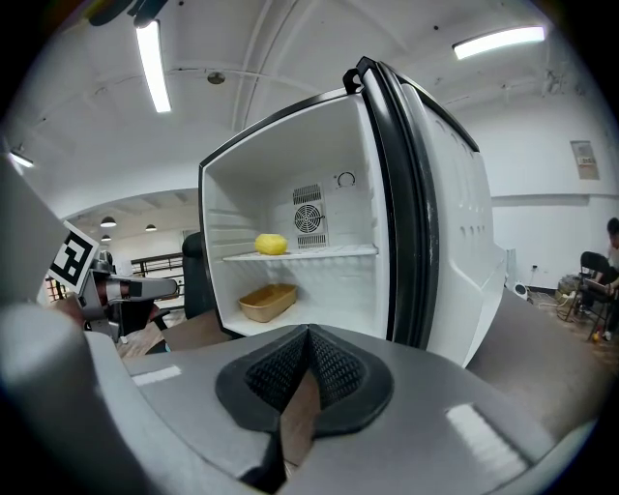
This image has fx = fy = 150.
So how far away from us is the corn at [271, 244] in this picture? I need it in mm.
Close to 300 mm.
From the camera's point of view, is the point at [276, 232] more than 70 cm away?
no
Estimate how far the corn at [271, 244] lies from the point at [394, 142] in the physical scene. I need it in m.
It's about 0.266 m.
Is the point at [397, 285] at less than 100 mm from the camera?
no
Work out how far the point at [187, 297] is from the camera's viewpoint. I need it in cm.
It's roughly 86.0 cm from the lens.
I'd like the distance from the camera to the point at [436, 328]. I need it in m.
About 0.121 m.
